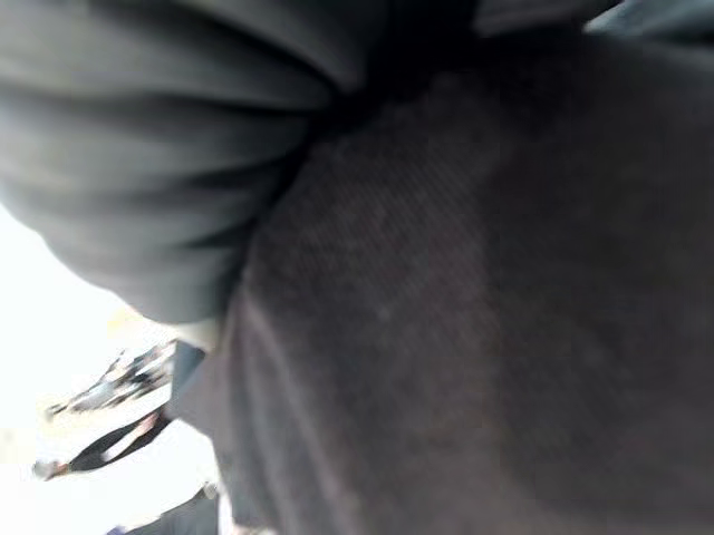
- Give the depth of the point at [679, 133] relative to the camera.
- About 0.064 meters.
- Measure how far the point at [675, 431] and the point at [679, 133] are from each other.
- About 0.065 meters.
- What depth does the camera see the point at [675, 431] at?
- About 0.076 meters.
- How far into the scene is the point at [526, 351], counting from the camera?
- About 0.068 meters.
